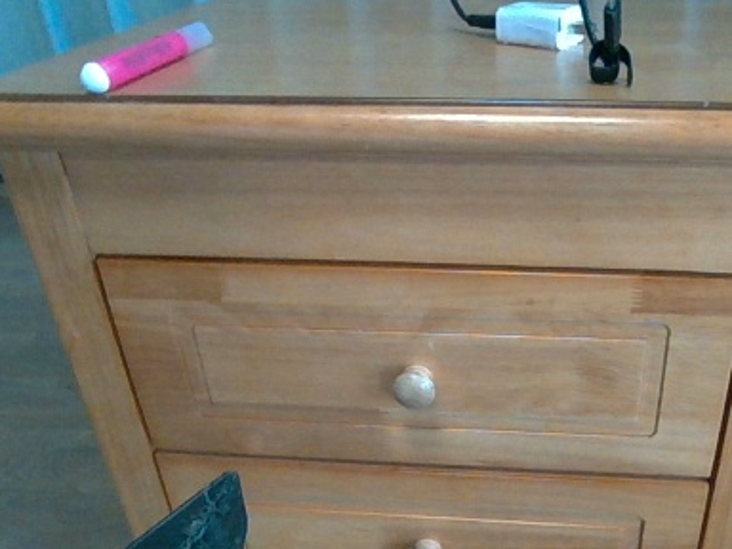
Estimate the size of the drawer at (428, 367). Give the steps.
Real size ≈ 36.5 cm
Opposite edges: (127, 358), (729, 377)
Size in pixels = √((729 − 127)² + (377 − 358)²) = 602 px
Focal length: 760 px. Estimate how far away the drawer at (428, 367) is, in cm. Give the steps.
Distance from the camera = focal length × real size / size in pixels = 760 × 36.5 / 602 = 46.1 cm
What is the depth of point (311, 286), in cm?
43.1
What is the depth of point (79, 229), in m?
0.426
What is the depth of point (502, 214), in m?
0.400
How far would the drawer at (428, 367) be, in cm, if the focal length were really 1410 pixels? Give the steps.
Distance from the camera = focal length × real size / size in pixels = 1410 × 36.5 / 602 = 85.5 cm
